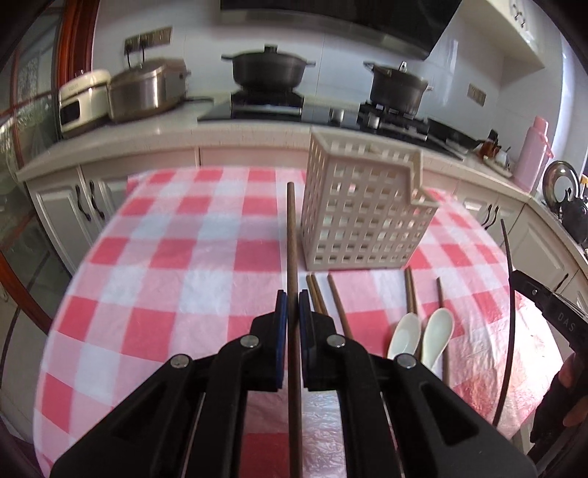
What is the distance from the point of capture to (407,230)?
0.788 feet

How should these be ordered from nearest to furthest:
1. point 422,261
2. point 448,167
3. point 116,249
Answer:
1. point 116,249
2. point 422,261
3. point 448,167

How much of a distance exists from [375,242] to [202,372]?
22.6 cm

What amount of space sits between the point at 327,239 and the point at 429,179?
488 millimetres

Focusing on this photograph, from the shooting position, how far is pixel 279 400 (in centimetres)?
15.6

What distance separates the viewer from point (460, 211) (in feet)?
1.55

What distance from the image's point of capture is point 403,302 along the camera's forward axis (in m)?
0.25

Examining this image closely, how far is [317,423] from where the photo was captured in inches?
5.60

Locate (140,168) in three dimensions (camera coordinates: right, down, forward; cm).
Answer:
(-37.3, -17.9, 44.4)

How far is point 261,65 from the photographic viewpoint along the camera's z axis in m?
0.49

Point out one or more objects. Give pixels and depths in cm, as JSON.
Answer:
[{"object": "steel cooker", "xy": [147, 88], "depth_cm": 46.5}, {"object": "brown chopstick", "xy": [292, 235], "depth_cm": 16.8}, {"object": "beige slotted utensil basket", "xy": [364, 213], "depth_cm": 21.9}, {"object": "red-and-white checked cloth", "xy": [184, 257], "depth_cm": 26.5}]

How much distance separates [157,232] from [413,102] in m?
0.83

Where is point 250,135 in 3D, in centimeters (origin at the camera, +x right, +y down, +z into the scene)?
(-8.8, -21.8, 42.1)

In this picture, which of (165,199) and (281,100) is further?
(281,100)

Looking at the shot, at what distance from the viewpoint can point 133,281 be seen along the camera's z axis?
224 millimetres

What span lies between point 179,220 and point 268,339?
0.983 ft

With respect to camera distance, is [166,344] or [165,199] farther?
[165,199]

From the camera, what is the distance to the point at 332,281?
0.850 feet
